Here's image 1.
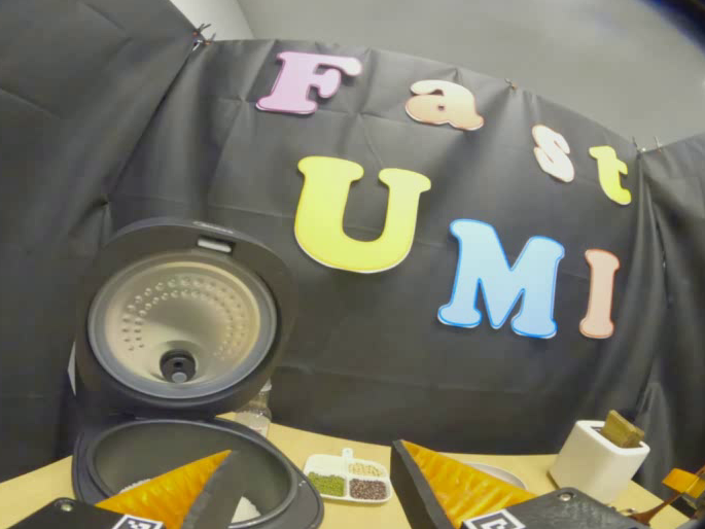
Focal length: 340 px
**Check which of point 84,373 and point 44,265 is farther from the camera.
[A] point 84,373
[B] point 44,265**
B

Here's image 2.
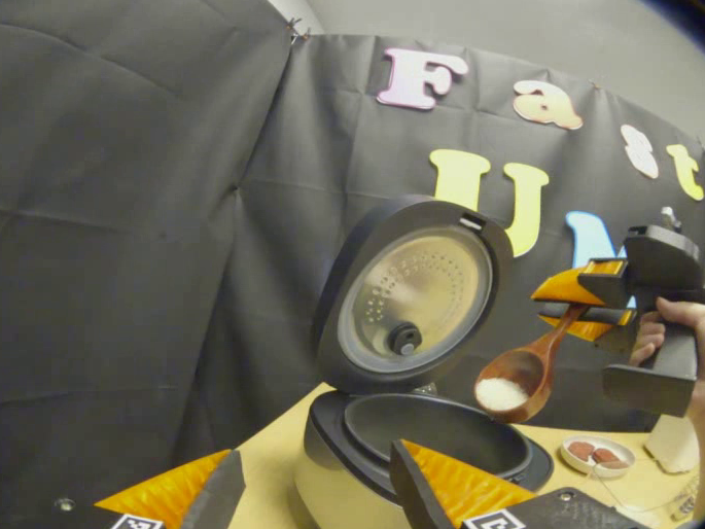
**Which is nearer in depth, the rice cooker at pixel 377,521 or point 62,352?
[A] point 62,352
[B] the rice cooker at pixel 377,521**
B

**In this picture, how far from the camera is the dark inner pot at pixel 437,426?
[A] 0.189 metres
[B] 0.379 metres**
B

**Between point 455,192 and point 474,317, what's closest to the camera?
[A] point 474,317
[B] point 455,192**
A

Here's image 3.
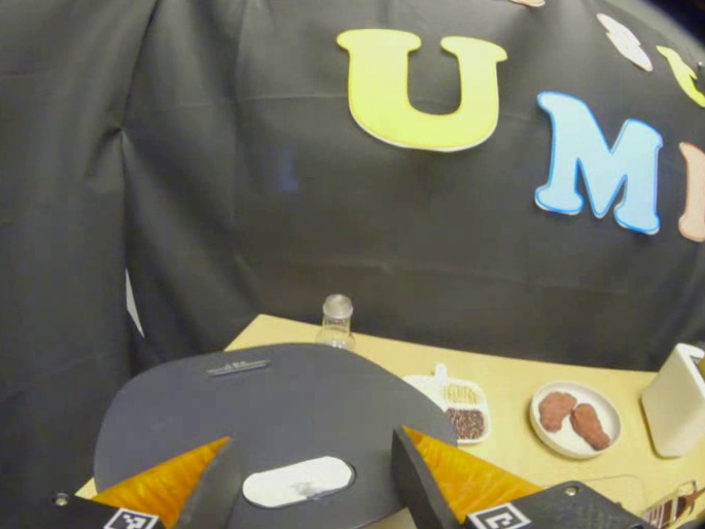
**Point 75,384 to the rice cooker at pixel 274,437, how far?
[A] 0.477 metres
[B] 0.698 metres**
B

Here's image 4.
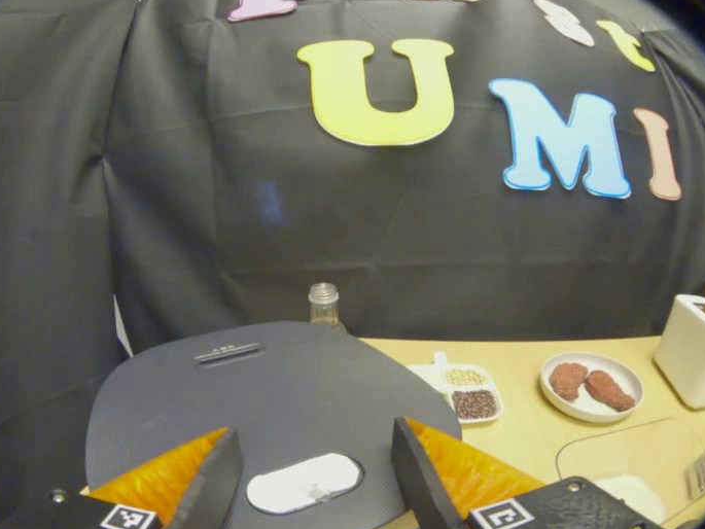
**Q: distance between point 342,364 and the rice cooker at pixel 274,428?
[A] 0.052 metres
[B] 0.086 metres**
B

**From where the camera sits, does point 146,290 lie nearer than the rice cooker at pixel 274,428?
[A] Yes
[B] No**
B

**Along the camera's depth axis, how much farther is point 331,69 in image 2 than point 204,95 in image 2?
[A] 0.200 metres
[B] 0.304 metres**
B

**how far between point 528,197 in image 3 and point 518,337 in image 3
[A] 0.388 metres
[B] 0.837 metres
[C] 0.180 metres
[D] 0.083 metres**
A

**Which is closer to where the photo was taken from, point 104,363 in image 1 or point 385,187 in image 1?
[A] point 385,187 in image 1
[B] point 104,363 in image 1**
B

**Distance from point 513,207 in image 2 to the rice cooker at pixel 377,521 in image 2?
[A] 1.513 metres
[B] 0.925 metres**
B

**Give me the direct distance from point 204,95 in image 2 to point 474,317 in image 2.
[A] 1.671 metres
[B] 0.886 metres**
B

